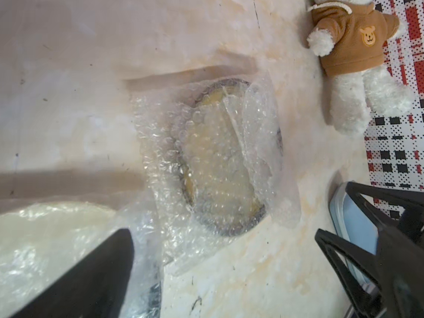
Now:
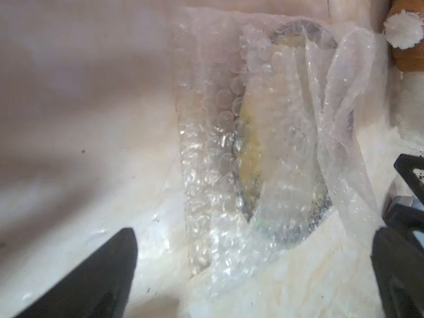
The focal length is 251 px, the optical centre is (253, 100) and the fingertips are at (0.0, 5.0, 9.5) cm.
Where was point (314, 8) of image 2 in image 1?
[246, 21]
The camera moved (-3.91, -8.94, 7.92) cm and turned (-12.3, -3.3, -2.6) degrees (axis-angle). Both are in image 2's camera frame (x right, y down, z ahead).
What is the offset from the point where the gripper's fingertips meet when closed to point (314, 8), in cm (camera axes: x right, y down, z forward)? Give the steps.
Match in image 1: (246, 21)
Lens distortion: small
Corrected for the turn = (246, 21) rotated by (12.3, 3.3, 2.6) degrees = (266, -44)
Shift in y = -44 - 8 = -52 px
Pixels from centre = -44 - 100 = -144 px
Depth = (focal length · move down - pixels from centre · move ahead) / shift = (251 · (-8.94) - (-144) · 7.92) / (-52) = (-2243.94 - (-1140.48)) / (-52) = -1103.46 / (-52) = 21.2 cm
Right of the camera ≈ 5.2 cm
Down from the camera ≈ -7.3 cm
From the fingertips = (right, down, depth) - fingertips = (5.2, -7.3, 21.2) - (0.0, 5.0, 9.5) = (5.2, -12.3, 11.7) cm
Between the fingers? no
